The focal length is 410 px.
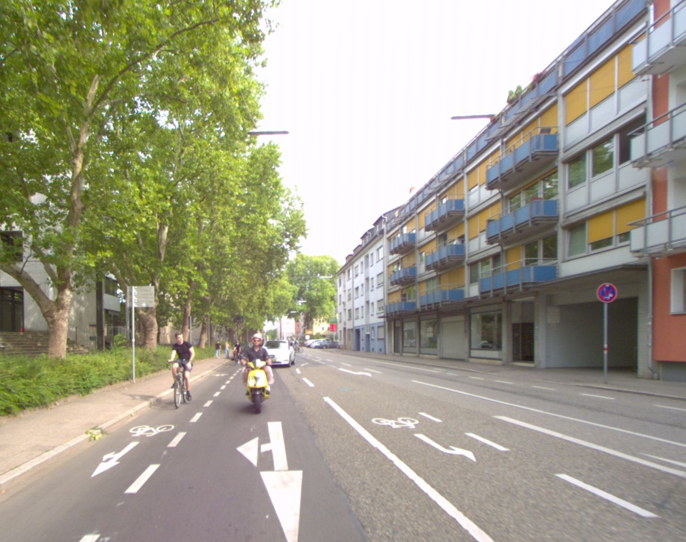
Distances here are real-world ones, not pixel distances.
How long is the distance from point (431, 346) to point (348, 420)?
83.9ft

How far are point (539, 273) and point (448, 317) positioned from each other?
10837mm

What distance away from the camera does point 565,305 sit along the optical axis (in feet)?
69.2

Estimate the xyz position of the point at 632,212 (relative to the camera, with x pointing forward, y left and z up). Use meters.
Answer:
(16.87, -9.53, 1.73)

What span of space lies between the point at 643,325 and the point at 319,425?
43.1 ft

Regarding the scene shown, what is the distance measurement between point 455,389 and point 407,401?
3250 millimetres

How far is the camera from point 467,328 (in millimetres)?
27019

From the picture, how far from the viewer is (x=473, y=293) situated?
88.5 feet

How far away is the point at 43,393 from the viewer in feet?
25.0

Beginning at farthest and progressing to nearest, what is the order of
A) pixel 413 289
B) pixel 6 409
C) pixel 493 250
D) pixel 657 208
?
pixel 413 289, pixel 493 250, pixel 657 208, pixel 6 409

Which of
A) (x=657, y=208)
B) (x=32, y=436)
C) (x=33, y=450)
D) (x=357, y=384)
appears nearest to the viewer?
(x=33, y=450)

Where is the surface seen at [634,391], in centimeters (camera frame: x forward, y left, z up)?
(1279, -788, -347)

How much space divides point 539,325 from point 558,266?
2.79 metres

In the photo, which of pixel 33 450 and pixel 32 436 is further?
pixel 32 436

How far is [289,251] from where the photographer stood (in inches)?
1556

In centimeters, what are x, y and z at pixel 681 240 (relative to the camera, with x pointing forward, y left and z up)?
(1345, -884, 60)

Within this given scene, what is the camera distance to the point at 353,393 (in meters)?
11.7

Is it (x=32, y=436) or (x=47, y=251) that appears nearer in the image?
(x=32, y=436)

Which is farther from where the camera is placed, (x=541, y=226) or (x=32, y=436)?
(x=541, y=226)

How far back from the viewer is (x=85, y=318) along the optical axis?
26.7m

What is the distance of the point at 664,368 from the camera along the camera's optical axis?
583 inches

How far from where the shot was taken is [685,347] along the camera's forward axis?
555 inches

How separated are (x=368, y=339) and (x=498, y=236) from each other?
100ft
